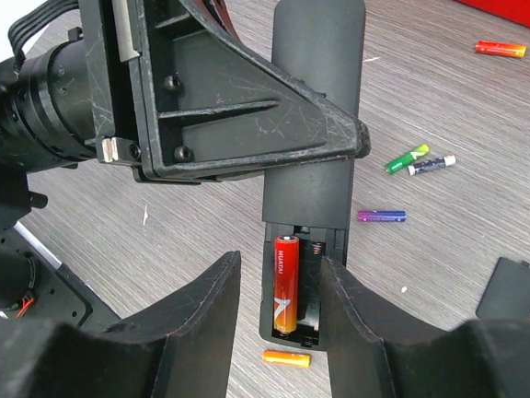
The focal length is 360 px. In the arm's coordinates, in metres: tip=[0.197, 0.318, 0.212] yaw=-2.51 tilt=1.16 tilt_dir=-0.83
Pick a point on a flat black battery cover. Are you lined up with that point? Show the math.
Flat black battery cover: at (511, 287)
Going straight down, the gripper lands at: (279, 264)
Error right in the picture ~ 0.147 m
Error up in the picture ~ 0.005 m, ignoring height (the point only appears below the landing spot because of the viewpoint)
Picture right, in the arm's axes = (cos(yaw), sin(yaw)) = (cos(-2.51), sin(-2.51)) = (-0.807, -0.590)
Picture up, in the arm's axes = (-sin(yaw), cos(yaw)) = (0.590, -0.807)
Move = error right * picture right + error up * picture up = 0.147 * (-0.807, -0.590) + 0.005 * (0.590, -0.807) = (-0.116, -0.091) m
Goal = tip + move = (0.197, 0.318) + (-0.116, -0.091) = (0.081, 0.227) m
Length of the move = sqrt((-0.116)**2 + (-0.091)**2) = 0.147 m
Lined up (within 0.02 m)? 0.147 >= 0.02, so no
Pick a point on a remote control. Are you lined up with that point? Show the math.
Remote control: at (314, 195)
Going straight down, the gripper lands at: (279, 264)
Error right in the picture ~ 0.016 m
Error up in the picture ~ 0.027 m
Picture right, in the arm's axes = (cos(yaw), sin(yaw)) = (cos(-2.51), sin(-2.51)) = (-0.807, -0.590)
Picture up, in the arm's axes = (-sin(yaw), cos(yaw)) = (0.590, -0.807)
Move = error right * picture right + error up * picture up = 0.016 * (-0.807, -0.590) + 0.027 * (0.590, -0.807) = (0.003, -0.031) m
Goal = tip + move = (0.197, 0.318) + (0.003, -0.031) = (0.200, 0.287) m
Length of the move = sqrt(0.003**2 + (-0.031)**2) = 0.031 m
Lined up (within 0.02 m)? 0.031 >= 0.02, so no
